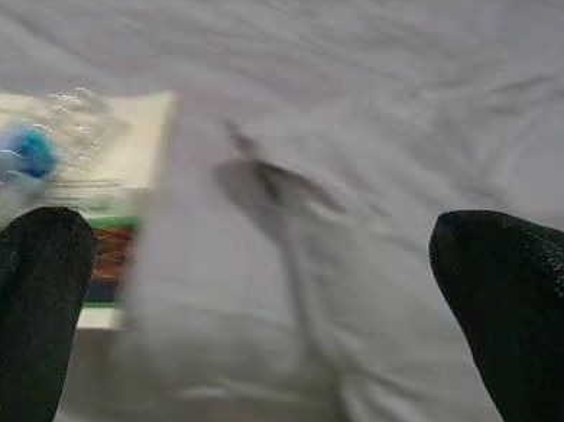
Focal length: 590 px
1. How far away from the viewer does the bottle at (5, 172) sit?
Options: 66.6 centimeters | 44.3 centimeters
44.3 centimeters
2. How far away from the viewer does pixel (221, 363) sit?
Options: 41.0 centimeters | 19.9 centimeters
41.0 centimeters
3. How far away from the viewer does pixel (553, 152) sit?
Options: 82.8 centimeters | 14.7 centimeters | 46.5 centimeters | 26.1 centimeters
46.5 centimeters
